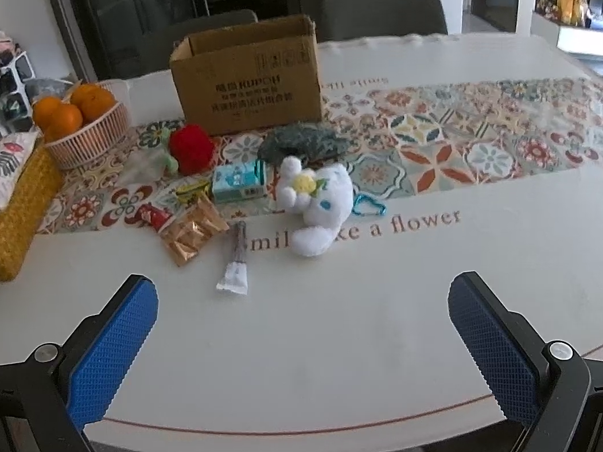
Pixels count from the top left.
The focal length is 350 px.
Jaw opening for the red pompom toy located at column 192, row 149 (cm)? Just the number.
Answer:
6.6
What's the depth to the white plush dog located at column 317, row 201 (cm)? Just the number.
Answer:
39.2
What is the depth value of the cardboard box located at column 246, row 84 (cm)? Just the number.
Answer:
54.7
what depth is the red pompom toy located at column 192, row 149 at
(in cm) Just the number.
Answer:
50.9
